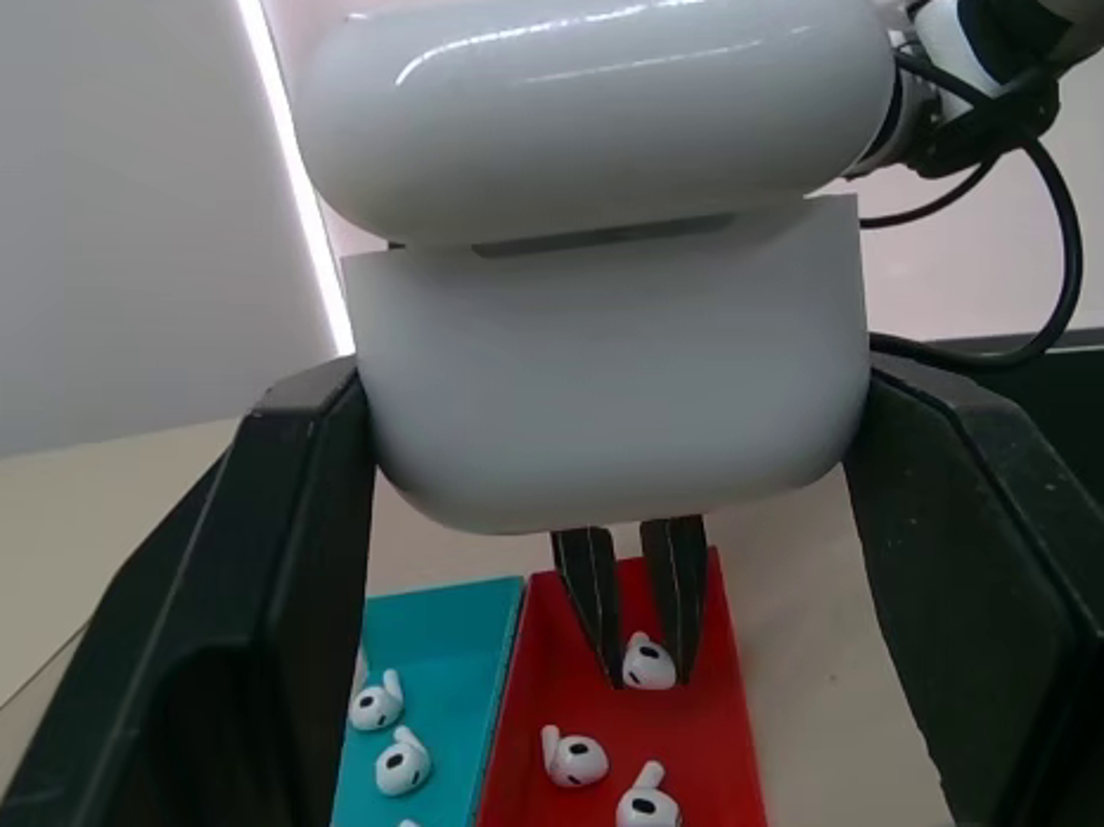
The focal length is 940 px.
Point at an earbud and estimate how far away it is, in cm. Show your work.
Pixel: (574, 757)
Opposite edges: (543, 755), (605, 755)
Apparent size = 605 - 543 = 62 px
Real size ≈ 1.9 cm
Depth = focal length * real size / apparent size = 940 * 1.9 / 62 = 28.8 cm
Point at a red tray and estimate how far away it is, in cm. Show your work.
Pixel: (690, 726)
Opposite edges: (501, 711), (745, 708)
Apparent size = sqrt((745 - 501)^2 + (711 - 708)^2) = 244 px
Real size ≈ 7.7 cm
Depth = focal length * real size / apparent size = 940 * 7.7 / 244 = 29.7 cm
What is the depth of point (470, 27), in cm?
7.4
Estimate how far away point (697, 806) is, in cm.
26.3
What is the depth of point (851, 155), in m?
0.079
